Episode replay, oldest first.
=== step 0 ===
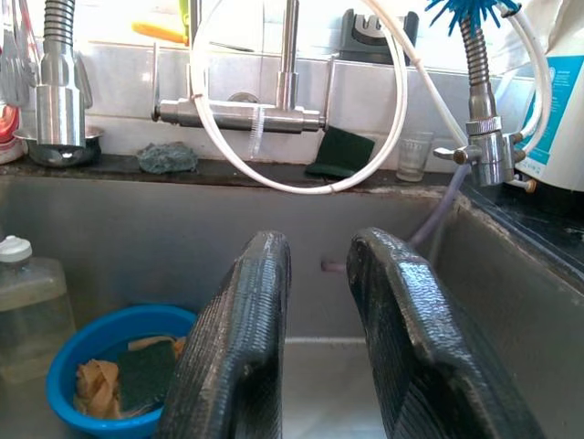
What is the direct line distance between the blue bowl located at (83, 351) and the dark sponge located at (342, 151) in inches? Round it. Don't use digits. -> fifteen inches
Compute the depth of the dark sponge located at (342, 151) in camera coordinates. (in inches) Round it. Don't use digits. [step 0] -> eighteen inches
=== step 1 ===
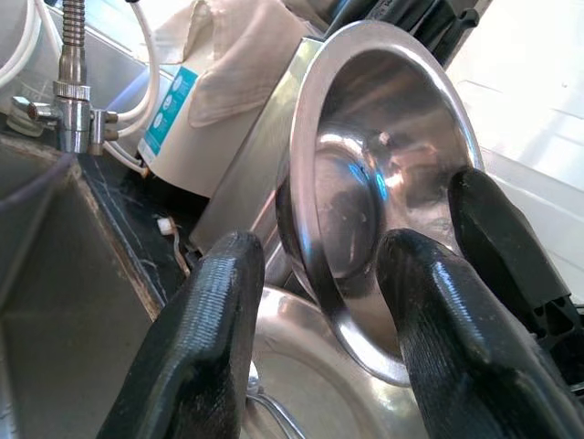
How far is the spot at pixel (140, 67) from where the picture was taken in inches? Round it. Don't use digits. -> eighteen inches
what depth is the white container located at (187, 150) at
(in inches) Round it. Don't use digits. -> sixteen inches
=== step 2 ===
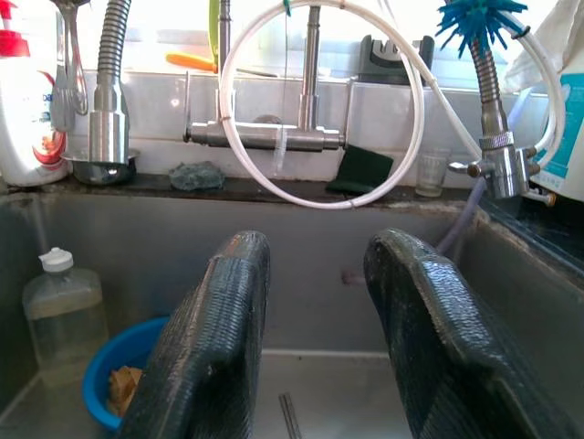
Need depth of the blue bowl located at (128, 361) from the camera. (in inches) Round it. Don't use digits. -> seventeen inches
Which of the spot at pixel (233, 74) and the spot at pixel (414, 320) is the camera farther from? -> the spot at pixel (233, 74)
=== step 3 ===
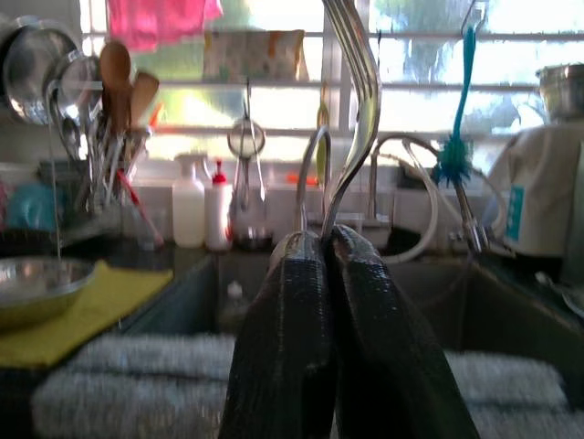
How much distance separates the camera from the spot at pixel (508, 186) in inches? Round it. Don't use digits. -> twenty-eight inches
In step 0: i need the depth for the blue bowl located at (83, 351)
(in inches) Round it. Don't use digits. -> sixteen inches
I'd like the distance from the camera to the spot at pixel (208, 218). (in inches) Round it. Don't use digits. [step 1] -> fourteen inches
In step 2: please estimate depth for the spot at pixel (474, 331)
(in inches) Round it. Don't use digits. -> two inches
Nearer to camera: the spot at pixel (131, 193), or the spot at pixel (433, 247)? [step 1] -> the spot at pixel (433, 247)
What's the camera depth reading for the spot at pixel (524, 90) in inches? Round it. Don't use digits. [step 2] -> seventeen inches
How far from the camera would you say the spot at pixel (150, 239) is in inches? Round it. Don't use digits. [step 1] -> fourteen inches
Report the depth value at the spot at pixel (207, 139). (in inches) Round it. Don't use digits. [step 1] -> sixteen inches
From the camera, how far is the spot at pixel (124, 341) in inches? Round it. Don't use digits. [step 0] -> eighteen inches
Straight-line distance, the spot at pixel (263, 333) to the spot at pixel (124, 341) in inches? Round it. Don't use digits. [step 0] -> eighteen inches
